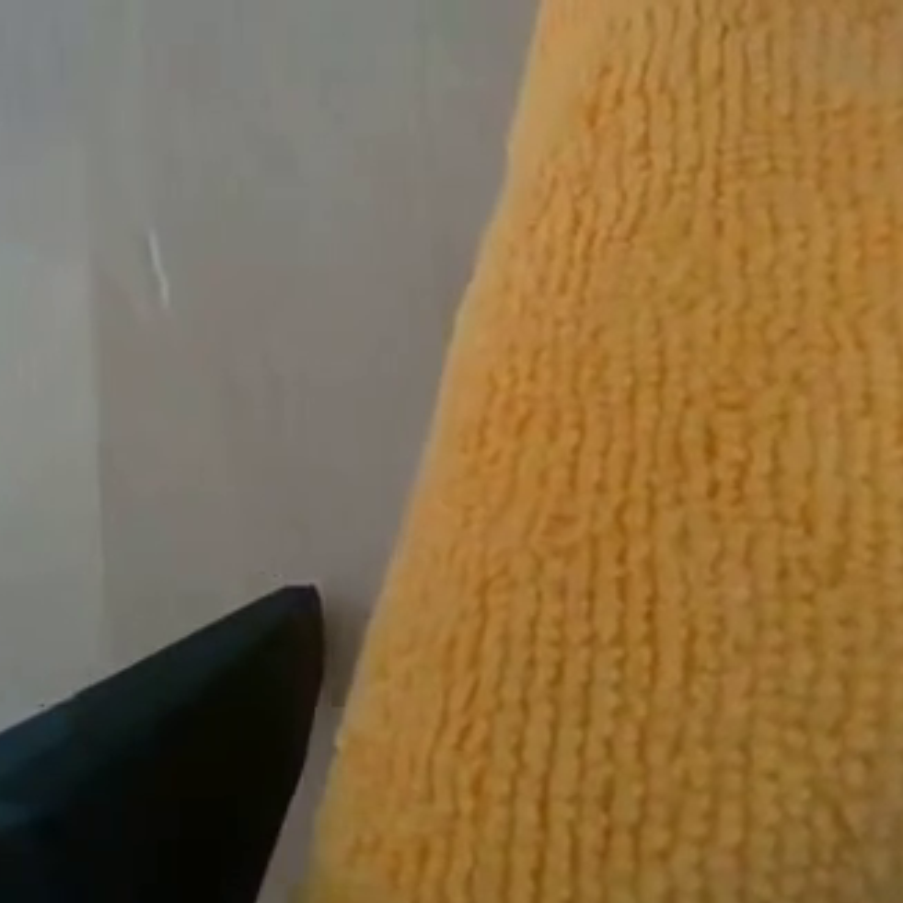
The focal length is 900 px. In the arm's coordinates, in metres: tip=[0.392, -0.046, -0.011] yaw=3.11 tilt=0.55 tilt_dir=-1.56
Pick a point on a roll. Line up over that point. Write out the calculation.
Roll: pixel (755, 415)
Going straight down, the gripper lands at: (610, 651)
Offset right in the image ≈ 0.008 m
Offset up in the image ≈ 0.018 m
Image right, in the arm's axes = (cos(yaw), sin(yaw)) = (cos(3.11), sin(3.11)) = (-1.000, 0.032)
Image up, in the arm's axes = (-sin(yaw), cos(yaw)) = (-0.032, -1.000)
Move = offset right × image right + offset up × image up = 0.008 × (-1.000, 0.032) + 0.018 × (-0.032, -1.000) = (-0.009, -0.018) m
Goal = tip + move = (0.392, -0.046) + (-0.009, -0.018) = (0.383, -0.064) m
Distance to move = √((-0.009)² + (-0.018)²) = 0.02012 m
Lined up before moving (within 0.02 m)? 0.02012 ≥ 0.02, so no
